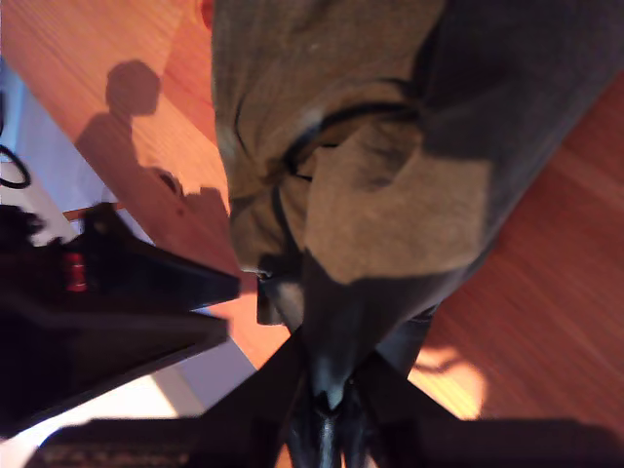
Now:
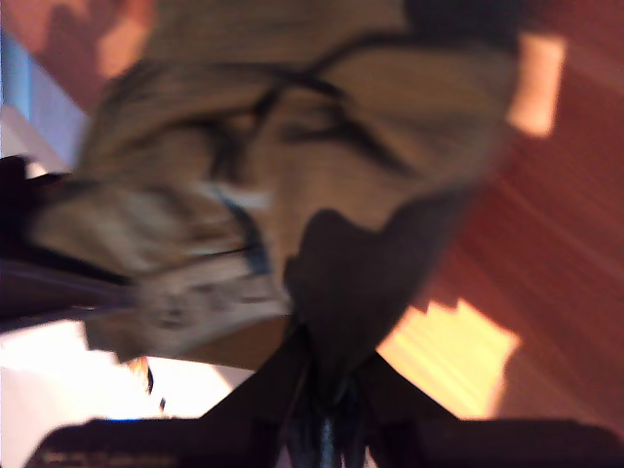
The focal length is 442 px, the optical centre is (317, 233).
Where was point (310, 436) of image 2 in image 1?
on the gripper
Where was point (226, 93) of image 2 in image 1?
[289, 205]
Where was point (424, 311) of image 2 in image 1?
hidden
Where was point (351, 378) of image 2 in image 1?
on the gripper
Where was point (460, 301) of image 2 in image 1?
hidden
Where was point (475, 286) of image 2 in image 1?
hidden
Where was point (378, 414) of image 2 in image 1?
on the gripper
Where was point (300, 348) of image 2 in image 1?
on the gripper
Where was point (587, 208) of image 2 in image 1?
out of view
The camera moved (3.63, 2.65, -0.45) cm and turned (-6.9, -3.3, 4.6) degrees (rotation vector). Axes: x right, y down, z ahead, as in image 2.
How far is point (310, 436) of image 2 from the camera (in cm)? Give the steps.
Same point in image 1: it moves with the camera, so can't triangulate
Estimated depth ≈ 10.2 cm
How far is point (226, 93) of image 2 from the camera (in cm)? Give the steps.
Same point in image 1: (289, 205)
Lens distortion: small
Without the rotation = (289, 205) rotated by (6.9, 3.3, -4.6) degrees = (310, 152)
Disparity in x = 310 − 226 = 84 px
Pixels from centre = 310 − 317 = -7 px
Depth = (focal length × move right − pixels from centre × move ahead) / disparity = (442 × 3.63 − (-7) × (-0.45)) / 84 = (1604.46 − 3.15) / 84 = 1601.31 / 84 = 19.1 cm
